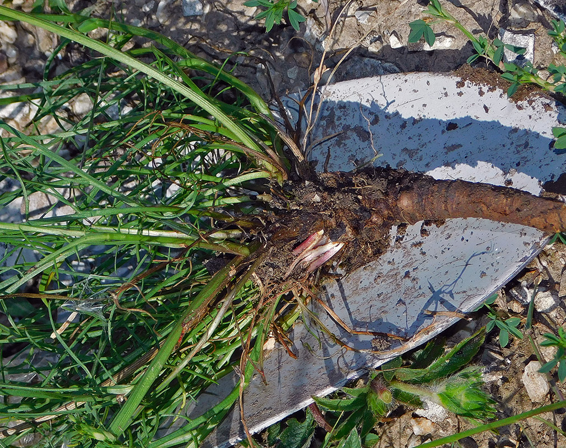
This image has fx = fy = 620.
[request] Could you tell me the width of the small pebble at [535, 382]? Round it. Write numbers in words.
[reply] One centimetre.
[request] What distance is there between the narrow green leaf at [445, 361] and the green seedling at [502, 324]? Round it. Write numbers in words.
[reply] Three centimetres.
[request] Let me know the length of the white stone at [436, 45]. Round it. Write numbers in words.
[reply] Two centimetres.
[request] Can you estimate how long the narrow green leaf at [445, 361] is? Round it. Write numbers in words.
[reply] Four centimetres.
